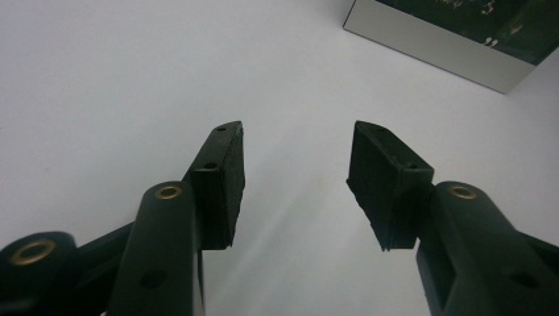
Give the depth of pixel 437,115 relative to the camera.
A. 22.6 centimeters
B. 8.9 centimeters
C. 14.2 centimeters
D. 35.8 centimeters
A
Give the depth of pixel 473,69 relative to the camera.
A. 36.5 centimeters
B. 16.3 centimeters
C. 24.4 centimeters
C
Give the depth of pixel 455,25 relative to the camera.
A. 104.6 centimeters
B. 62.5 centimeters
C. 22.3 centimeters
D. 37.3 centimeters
C
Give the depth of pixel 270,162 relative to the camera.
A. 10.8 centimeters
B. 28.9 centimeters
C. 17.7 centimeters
C
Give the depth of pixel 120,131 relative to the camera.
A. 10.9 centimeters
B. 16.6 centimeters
B
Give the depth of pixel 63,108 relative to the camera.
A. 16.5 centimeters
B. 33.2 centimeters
A
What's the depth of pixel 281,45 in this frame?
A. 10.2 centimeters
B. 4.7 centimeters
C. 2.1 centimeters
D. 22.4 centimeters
D
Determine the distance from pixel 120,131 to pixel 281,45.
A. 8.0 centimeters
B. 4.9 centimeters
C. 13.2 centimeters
C
